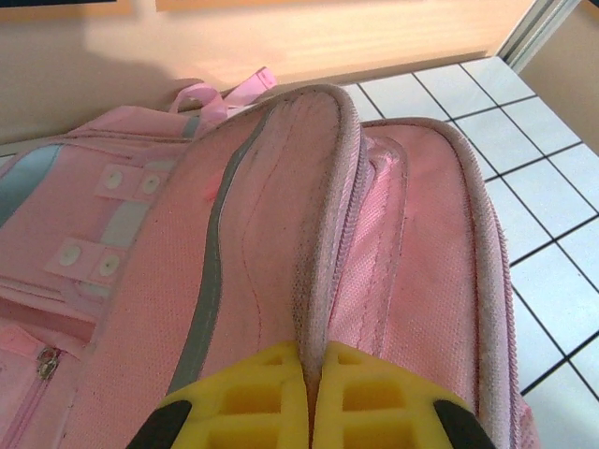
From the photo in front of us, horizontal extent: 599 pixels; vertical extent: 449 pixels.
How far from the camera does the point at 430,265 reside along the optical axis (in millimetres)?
109

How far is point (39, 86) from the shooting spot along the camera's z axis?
1.090 ft

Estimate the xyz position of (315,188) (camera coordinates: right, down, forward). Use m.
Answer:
(0.005, -0.011, 0.105)

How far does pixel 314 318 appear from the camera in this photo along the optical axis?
0.083 m

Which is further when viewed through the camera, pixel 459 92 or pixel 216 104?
pixel 459 92

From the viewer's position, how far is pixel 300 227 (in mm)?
102

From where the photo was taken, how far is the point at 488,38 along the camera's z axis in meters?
0.599

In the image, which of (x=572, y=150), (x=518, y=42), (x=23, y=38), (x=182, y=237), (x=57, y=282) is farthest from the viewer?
(x=518, y=42)

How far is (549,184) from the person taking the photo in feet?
1.585

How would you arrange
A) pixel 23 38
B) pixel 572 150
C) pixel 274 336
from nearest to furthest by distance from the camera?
pixel 274 336
pixel 23 38
pixel 572 150

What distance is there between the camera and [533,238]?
430 mm

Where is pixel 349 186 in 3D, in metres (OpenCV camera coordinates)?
(0.014, -0.011, 0.101)

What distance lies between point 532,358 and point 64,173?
1.483ft

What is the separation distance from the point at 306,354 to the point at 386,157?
0.076 m

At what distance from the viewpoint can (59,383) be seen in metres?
0.233

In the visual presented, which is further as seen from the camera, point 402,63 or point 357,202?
point 402,63

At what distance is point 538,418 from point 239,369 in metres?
0.365

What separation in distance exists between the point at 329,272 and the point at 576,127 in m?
0.700

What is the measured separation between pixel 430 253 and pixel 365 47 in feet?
1.468

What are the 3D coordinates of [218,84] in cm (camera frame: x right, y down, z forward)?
(-9.1, -16.2, 42.2)

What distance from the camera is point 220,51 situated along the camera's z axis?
39.2 centimetres

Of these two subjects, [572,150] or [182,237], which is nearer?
[182,237]

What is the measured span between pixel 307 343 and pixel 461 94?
0.564 meters
